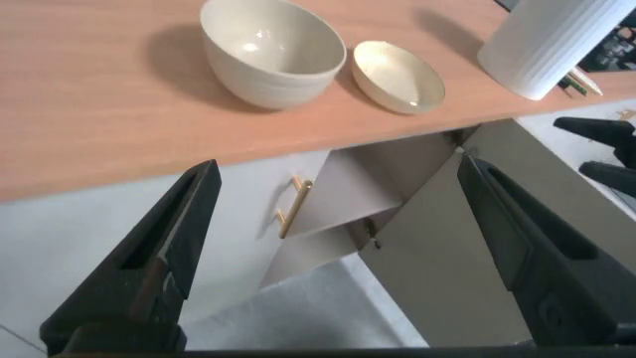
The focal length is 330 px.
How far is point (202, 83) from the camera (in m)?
0.338
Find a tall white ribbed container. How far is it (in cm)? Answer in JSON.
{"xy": [542, 45], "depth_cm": 51.1}
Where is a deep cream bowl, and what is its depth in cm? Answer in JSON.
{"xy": [273, 50], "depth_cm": 37.6}
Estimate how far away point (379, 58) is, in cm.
48.1
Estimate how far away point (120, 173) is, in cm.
25.7
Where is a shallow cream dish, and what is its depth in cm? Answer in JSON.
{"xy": [398, 74], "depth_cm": 49.0}
